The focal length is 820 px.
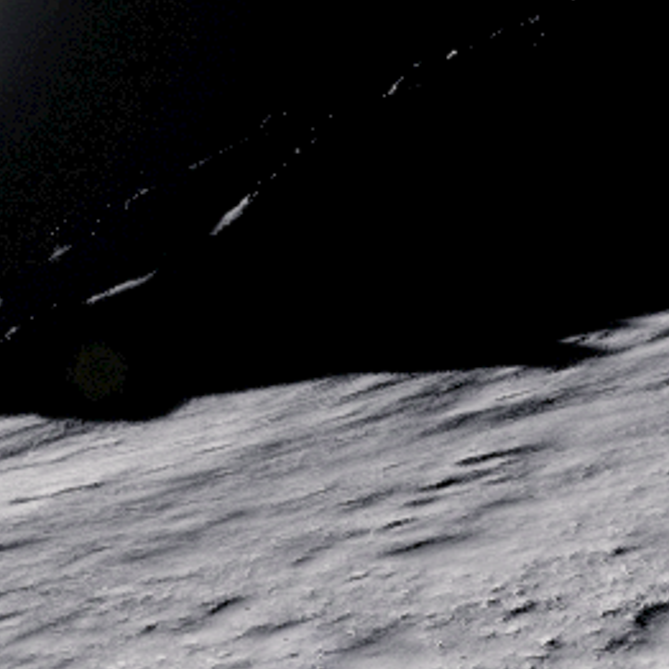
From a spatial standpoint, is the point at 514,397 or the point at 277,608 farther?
the point at 514,397

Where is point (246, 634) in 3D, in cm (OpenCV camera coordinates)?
(-85, 295, 760)

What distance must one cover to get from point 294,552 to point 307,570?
0.80 metres

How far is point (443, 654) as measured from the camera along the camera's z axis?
6.52 meters

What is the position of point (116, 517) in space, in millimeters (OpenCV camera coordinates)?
(-3959, 3313, 14073)

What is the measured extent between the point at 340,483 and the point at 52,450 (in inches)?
614

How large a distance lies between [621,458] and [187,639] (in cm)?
660

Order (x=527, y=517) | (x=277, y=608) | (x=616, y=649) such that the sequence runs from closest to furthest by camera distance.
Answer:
(x=616, y=649)
(x=277, y=608)
(x=527, y=517)

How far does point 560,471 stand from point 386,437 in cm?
480

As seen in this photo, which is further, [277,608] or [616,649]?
[277,608]

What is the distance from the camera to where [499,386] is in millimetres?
18599

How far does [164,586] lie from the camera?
9579 mm

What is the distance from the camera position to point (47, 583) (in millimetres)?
10615

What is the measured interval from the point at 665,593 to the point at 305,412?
48.8 ft

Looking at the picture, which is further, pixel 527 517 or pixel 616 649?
pixel 527 517

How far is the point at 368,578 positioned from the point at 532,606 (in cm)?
195

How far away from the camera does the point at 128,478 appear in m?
17.6

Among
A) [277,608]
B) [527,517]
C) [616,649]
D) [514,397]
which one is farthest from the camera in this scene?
[514,397]

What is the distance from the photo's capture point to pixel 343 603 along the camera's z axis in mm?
8012

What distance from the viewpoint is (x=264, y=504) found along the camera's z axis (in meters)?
12.9

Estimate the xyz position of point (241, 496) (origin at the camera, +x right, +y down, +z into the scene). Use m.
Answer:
(-1.62, 2.82, 13.76)

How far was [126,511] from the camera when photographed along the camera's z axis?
564 inches

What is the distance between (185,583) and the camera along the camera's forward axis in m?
9.54
